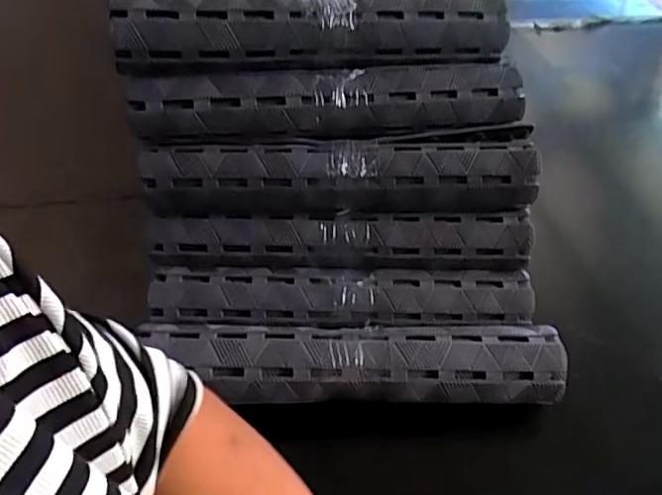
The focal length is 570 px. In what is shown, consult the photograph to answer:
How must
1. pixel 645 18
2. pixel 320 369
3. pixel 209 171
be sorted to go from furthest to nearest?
pixel 645 18 → pixel 209 171 → pixel 320 369

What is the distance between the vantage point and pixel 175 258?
1.961 feet

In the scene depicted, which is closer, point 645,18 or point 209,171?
point 209,171

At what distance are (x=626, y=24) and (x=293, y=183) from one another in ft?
3.487

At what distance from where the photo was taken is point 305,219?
59.6 cm

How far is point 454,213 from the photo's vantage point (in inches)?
23.37

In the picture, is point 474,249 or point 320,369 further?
point 474,249

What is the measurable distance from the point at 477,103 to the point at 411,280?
19.5 cm

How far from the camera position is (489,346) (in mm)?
531

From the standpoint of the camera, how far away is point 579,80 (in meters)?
1.065

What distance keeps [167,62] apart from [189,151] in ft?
0.284

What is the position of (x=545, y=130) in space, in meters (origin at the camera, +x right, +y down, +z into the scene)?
(0.411, -0.225, 1.091)

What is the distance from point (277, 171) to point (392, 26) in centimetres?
18.3

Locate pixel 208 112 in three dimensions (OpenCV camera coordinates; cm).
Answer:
(-11.8, -13.1, 55.2)

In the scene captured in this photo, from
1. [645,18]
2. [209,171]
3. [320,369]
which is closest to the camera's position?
[320,369]

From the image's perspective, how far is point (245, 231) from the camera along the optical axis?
1.966 ft

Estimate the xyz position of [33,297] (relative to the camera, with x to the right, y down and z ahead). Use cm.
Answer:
(-12.6, 2.1, 24.1)

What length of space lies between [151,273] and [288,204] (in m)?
0.162

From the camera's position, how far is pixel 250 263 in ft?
1.975

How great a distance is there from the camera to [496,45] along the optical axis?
60.0 centimetres

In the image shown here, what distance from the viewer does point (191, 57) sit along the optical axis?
1.788ft

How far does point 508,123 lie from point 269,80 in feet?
0.830
